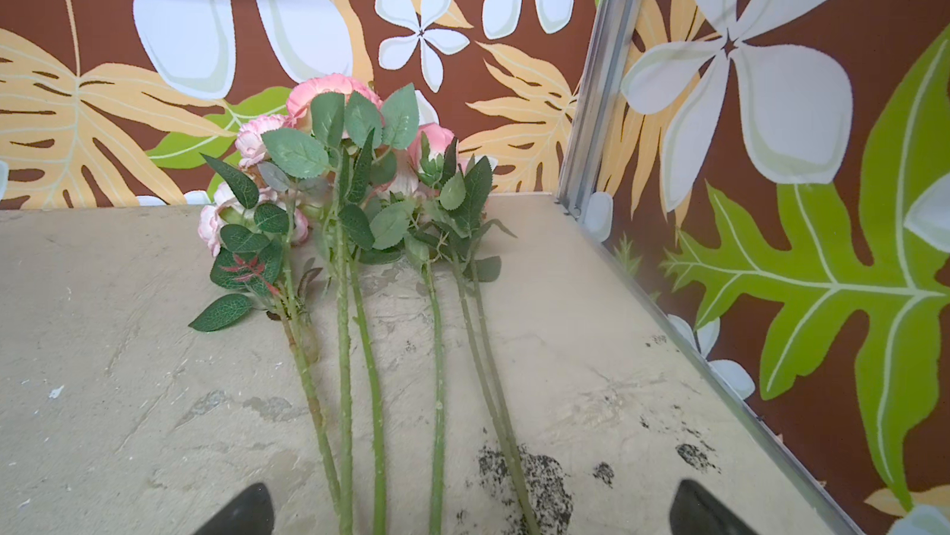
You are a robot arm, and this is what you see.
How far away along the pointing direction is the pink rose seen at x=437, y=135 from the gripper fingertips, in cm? 34.3
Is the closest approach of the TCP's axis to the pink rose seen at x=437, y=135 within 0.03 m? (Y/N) N
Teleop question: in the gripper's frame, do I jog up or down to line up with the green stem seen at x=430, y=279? down
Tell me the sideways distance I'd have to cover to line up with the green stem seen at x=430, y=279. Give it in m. left 0.033
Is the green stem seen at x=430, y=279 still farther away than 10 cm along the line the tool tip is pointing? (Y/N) Y
